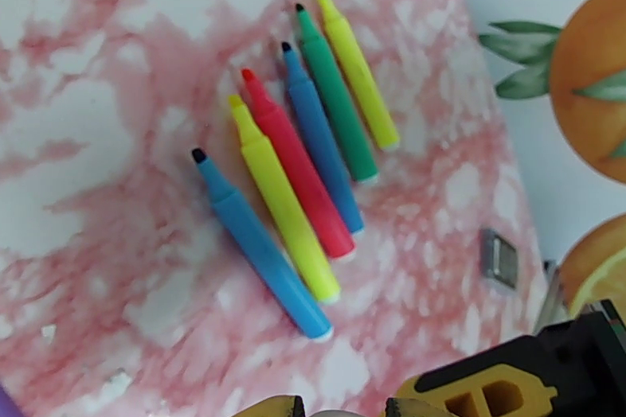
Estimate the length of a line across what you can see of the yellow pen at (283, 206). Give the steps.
Real span ~ 12.0 cm
Edge pixels: (231, 95), (329, 302)
Span in pixels = sqrt((329 - 231)**2 + (302 - 95)**2) = 229 px
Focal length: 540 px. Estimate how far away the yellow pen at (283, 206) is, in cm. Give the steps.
Depth = focal length * real span / span in pixels = 540 * 12.0 / 229 = 28.3 cm
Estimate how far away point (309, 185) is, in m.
0.288
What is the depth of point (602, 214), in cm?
67.0
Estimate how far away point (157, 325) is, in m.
0.209
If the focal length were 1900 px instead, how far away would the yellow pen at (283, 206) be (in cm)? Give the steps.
Depth = focal length * real span / span in pixels = 1900 * 12.0 / 229 = 99.6 cm
